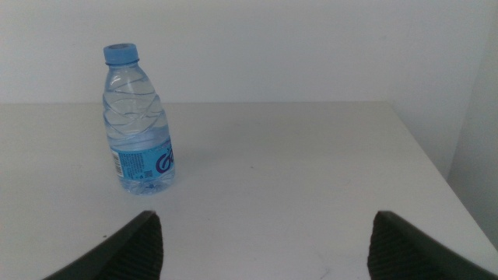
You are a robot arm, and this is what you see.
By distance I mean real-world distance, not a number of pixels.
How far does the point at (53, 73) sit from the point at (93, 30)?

4.7 in.

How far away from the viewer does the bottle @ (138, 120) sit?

14.3 in.

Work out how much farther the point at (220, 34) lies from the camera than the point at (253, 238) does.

10.1 in.

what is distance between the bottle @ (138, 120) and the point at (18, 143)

11.0 in.

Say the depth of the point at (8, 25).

23.9 in.

